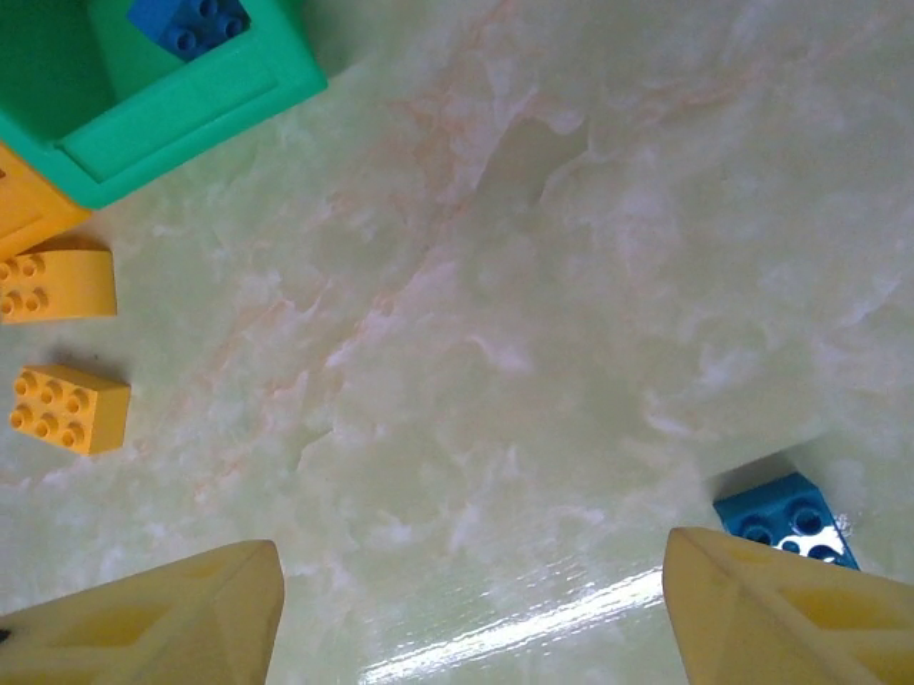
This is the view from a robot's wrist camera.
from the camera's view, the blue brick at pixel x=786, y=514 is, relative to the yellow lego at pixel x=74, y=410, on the right.
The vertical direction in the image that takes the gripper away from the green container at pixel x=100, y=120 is down.
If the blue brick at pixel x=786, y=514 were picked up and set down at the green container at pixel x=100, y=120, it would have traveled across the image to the left.
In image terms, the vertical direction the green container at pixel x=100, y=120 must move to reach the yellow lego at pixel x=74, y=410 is down.
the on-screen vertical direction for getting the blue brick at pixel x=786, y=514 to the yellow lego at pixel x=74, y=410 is up
